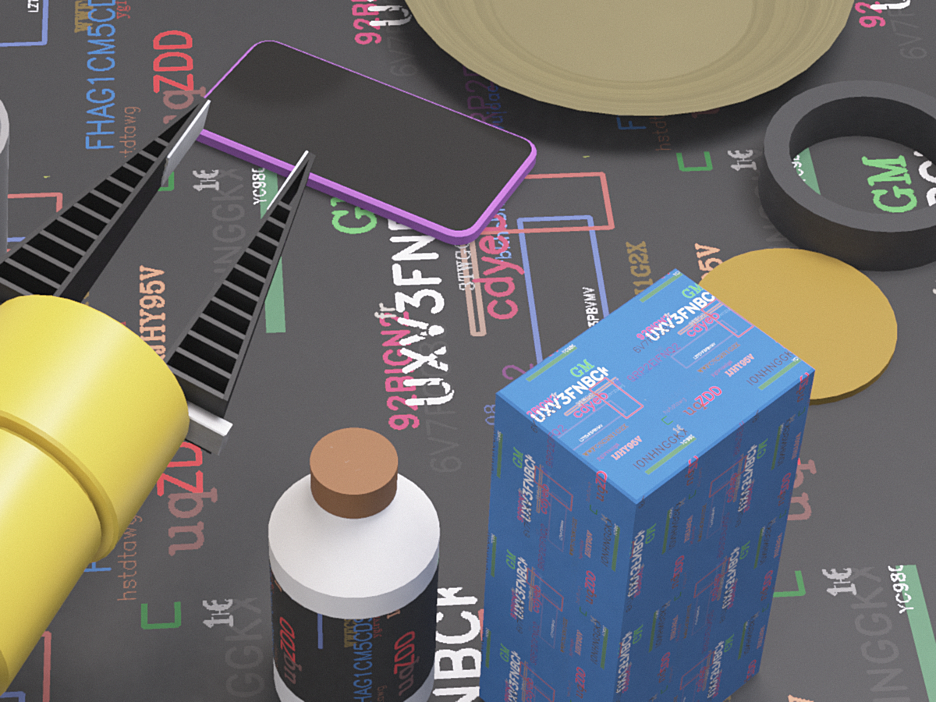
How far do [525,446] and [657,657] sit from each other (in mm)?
102

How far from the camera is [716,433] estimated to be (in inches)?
33.39

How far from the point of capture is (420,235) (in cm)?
114.8

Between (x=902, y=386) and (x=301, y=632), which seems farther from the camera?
(x=902, y=386)

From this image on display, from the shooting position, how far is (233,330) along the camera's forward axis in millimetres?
901

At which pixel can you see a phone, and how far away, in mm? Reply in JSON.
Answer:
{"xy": [366, 142], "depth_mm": 1176}

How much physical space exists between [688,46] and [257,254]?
37.2 centimetres

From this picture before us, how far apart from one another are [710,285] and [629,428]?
11.35 inches

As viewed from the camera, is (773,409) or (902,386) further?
(902,386)

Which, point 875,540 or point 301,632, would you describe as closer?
point 301,632

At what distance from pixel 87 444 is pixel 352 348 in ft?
0.90

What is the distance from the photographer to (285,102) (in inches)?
46.93

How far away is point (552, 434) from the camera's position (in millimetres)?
846

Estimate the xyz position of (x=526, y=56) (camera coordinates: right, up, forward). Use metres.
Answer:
(0.027, 0.137, 1.222)

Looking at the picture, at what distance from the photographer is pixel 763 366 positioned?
86.9cm

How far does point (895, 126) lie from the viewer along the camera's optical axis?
1192 millimetres

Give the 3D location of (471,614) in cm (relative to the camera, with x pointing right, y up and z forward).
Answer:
(0.1, -10.1, 100.8)

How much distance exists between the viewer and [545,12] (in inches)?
49.10
